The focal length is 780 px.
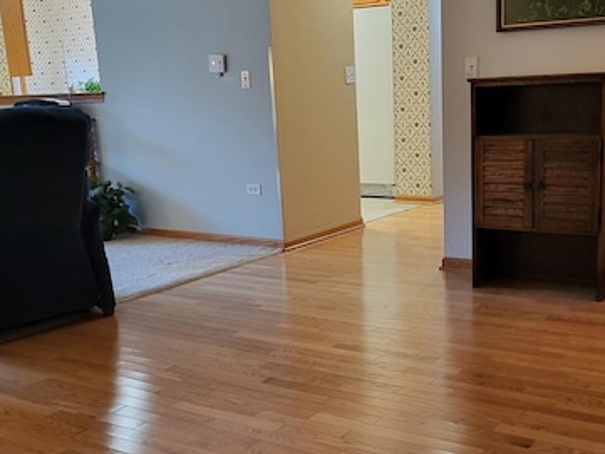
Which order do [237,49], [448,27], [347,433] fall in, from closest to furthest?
[347,433], [448,27], [237,49]

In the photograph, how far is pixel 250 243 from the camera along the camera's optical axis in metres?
5.52

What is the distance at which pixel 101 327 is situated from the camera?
3.72m

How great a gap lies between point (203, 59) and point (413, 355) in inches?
123

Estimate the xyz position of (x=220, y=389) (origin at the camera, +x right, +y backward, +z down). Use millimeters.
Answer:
(-303, -2852, 602)

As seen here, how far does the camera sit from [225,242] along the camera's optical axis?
5645 millimetres

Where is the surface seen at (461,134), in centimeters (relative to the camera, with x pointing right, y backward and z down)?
(89, -432, -51)

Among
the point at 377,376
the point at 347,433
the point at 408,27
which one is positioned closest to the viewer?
the point at 347,433

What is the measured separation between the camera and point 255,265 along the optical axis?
4.92 metres

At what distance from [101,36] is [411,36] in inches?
107

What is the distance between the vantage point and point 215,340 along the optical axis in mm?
3433

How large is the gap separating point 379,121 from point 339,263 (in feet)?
10.2

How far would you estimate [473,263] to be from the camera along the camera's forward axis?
4.07 metres

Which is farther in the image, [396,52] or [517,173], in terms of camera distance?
[396,52]

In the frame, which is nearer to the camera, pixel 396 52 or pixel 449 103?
pixel 449 103

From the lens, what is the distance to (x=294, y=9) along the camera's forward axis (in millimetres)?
5279

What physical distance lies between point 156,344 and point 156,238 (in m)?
2.59

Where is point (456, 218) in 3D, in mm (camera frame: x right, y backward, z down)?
(887, -4430, -47)

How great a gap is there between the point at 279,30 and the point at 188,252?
1.60 meters

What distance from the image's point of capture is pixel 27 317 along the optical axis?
3.65 meters

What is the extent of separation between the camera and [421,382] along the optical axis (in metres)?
2.79

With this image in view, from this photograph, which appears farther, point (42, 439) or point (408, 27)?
point (408, 27)

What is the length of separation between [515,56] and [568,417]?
226cm
